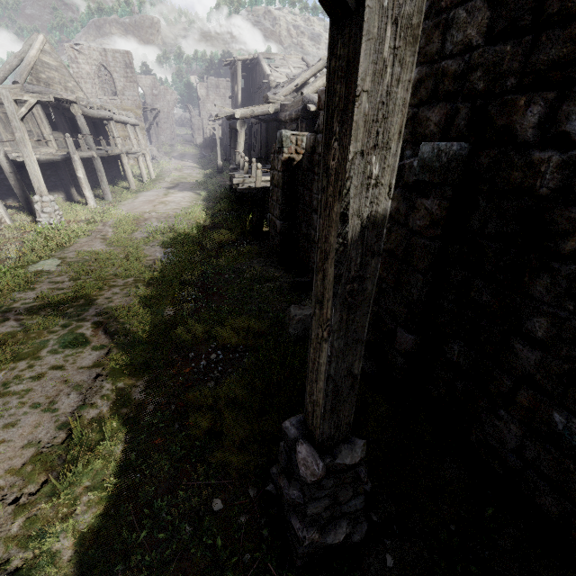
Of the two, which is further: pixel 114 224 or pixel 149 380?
pixel 114 224

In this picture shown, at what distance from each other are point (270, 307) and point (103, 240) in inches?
287

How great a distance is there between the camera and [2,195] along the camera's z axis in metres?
16.9

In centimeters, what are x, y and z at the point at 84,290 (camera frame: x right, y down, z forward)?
(-471, 5, 666)

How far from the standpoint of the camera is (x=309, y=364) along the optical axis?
2174 mm

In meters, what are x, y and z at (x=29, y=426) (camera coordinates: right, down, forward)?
(-3.23, 1.72, 3.59)

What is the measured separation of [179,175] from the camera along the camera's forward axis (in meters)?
29.5

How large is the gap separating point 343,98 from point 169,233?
10730mm

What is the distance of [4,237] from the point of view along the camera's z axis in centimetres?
1075

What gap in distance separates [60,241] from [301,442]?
1106 cm

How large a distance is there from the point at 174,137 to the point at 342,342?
65046mm

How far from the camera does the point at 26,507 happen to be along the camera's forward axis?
2.82 m

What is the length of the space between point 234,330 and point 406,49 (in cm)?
472

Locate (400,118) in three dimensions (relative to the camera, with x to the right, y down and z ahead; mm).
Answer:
(523, -786, 1334)

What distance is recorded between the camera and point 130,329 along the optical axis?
5449 mm

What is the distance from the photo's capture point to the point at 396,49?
1.20 metres

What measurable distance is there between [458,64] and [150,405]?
18.2ft

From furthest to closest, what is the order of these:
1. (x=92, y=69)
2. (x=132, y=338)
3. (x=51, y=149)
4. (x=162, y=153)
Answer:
(x=162, y=153) → (x=92, y=69) → (x=51, y=149) → (x=132, y=338)

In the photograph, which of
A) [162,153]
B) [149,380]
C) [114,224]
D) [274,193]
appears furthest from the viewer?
[162,153]

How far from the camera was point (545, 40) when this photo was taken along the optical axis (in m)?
2.24

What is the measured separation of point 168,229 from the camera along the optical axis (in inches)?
409

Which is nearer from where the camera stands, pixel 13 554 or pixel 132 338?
pixel 13 554

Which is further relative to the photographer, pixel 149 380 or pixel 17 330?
pixel 17 330
